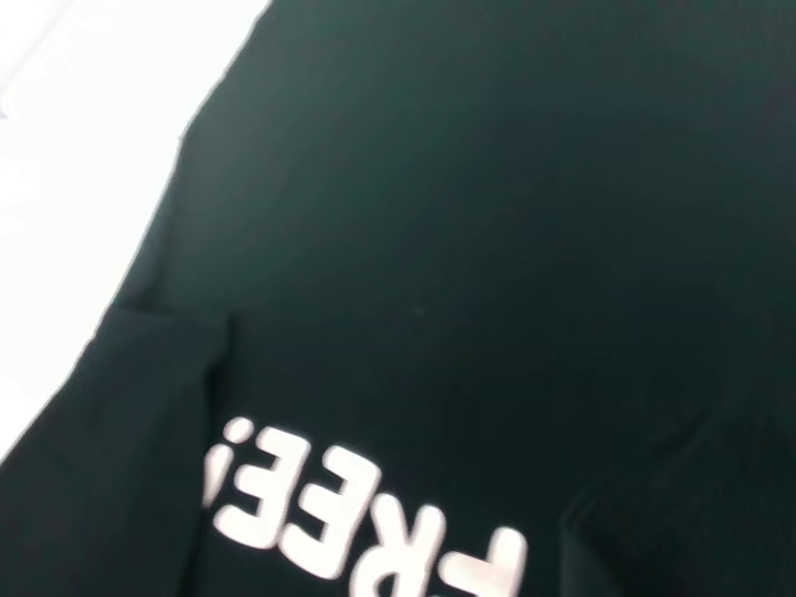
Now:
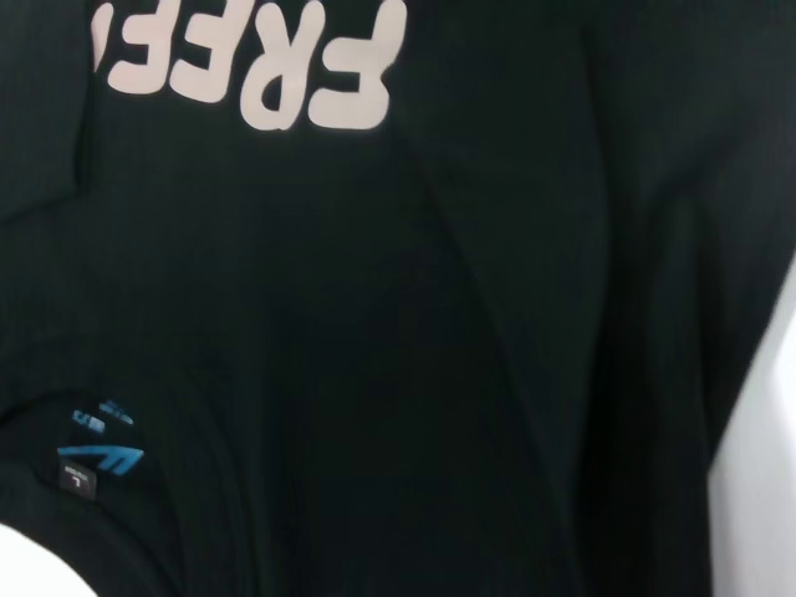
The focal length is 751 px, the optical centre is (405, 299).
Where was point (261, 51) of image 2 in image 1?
[377, 542]
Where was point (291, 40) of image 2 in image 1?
[408, 540]
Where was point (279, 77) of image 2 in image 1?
[394, 574]
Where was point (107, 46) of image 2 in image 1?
[219, 487]
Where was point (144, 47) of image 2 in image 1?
[257, 500]
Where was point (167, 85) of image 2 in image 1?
[277, 545]
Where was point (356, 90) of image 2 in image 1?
out of view
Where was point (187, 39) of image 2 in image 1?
[301, 505]
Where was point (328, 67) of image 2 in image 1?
[445, 580]
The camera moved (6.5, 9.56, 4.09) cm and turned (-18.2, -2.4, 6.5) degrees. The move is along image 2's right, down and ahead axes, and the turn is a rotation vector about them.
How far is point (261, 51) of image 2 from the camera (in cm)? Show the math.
Same point in image 1: (377, 542)
Lens distortion: small
Corrected for the turn = (377, 542) rotated by (18.2, 2.4, -6.5) degrees = (422, 296)
Disparity in y = 296 − 51 = 245 px
Pixels from centre = 296 − 299 = -3 px
Depth = (focal length × move down − pixels from centre × move ahead) ÷ disparity = (751 × 9.56 − (-3) × 4.09) ÷ 245 = (7179.56 − (-12.27)) ÷ 245 = 7191.83 ÷ 245 = 29.4 cm
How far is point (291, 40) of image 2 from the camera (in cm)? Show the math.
Same point in image 1: (408, 540)
Lens distortion: small
Corrected for the turn = (408, 540) rotated by (18.2, 2.4, -6.5) degrees = (452, 291)
Disparity in y = 291 − 40 = 251 px
Pixels from centre = 291 − 299 = -8 px
Depth = (focal length × move down − pixels from centre × move ahead) ÷ disparity = (751 × 9.56 − (-8) × 4.09) ÷ 251 = (7179.56 − (-32.72)) ÷ 251 = 7212.28 ÷ 251 = 28.7 cm
